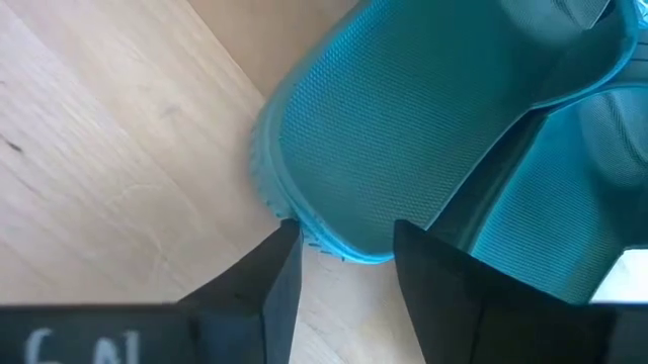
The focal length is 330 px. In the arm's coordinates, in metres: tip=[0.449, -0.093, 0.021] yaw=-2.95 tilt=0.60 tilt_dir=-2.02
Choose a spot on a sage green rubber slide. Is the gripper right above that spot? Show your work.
Sage green rubber slide: at (390, 111)
Where the gripper would land: (344, 235)
Offset right in the image ≈ 0.028 m
Offset up in the image ≈ 0.053 m
Image right, in the arm's axes = (cos(yaw), sin(yaw)) = (cos(-2.95), sin(-2.95)) = (-0.982, -0.190)
Image up, in the arm's axes = (-sin(yaw), cos(yaw)) = (0.190, -0.982)
Move = offset right × image right + offset up × image up = 0.028 × (-0.982, -0.190) + 0.053 × (0.190, -0.982) = (-0.017, -0.057) m
New position = tip + move = (0.449, -0.093) + (-0.017, -0.057) = (0.432, -0.150) m
Length of the move = √((-0.017)² + (-0.057)²) = 0.059 m
Lined up (within 0.02 m)? 0.059 ≥ 0.02, so no
